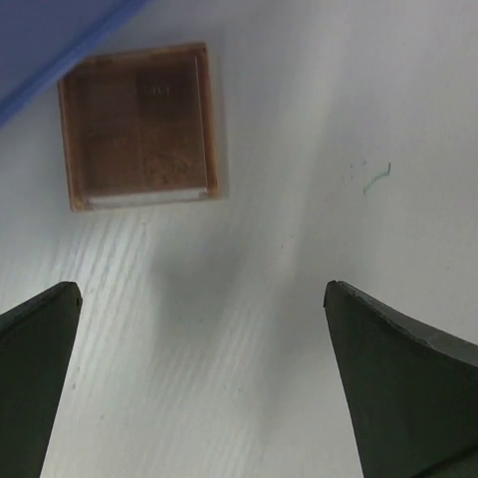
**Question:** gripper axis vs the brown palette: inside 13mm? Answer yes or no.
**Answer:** no

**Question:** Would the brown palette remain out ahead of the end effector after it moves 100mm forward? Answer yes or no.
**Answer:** no

